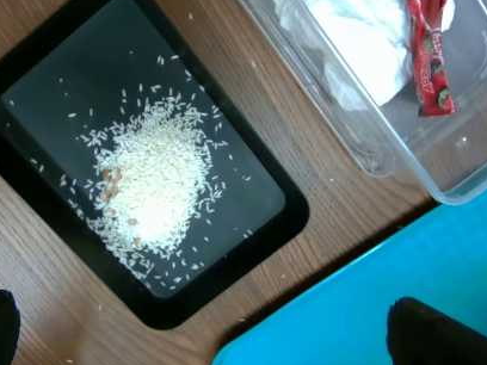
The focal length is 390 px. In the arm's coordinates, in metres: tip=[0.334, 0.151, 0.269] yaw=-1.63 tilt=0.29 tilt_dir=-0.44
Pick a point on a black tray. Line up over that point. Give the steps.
Black tray: pixel (62, 76)
Where the gripper would land: (174, 155)
Gap right in the image ≈ -0.098 m
Gap up in the image ≈ 0.071 m
Image right, in the arm's axes = (cos(yaw), sin(yaw)) = (cos(-1.63), sin(-1.63)) = (-0.059, -0.998)
Image up, in the arm's axes = (-sin(yaw), cos(yaw)) = (0.998, -0.059)
Move = gap right × image right + gap up × image up = -0.098 × (-0.059, -0.998) + 0.071 × (0.998, -0.059) = (0.077, 0.094) m
New position = tip + move = (0.334, 0.151) + (0.077, 0.094) = (0.411, 0.245) m
Length of the move = √(0.077² + 0.094²) = 0.122 m
Lined up to begin with (within 0.02 m)? 0.122 ≥ 0.02, so no
